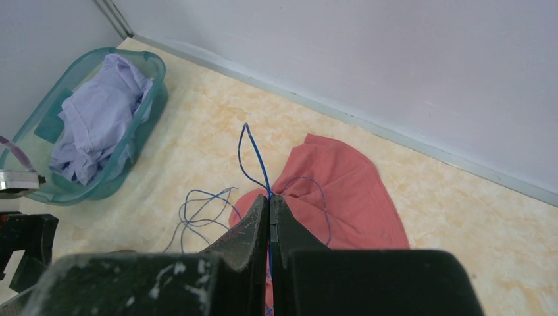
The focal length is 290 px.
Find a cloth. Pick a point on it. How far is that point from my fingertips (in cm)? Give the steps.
Where the fingertips would meet: pixel (271, 199), depth ~ 14.9 cm
Cloth: pixel (99, 108), depth ~ 58.2 cm
Forward = object depth - fingertip depth = 58.2 - 14.9 = 43.3 cm
Right of the fingertips ~ -36.6 cm
Down from the fingertips ~ -12.6 cm
Total distance = sqrt(forward**2 + right**2 + down**2) = sqrt(43.3**2 + (-36.6)**2 + (-12.6)**2) = 58.1 cm
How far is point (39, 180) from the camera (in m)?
0.361
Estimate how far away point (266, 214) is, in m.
0.112
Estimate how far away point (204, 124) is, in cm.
63.2
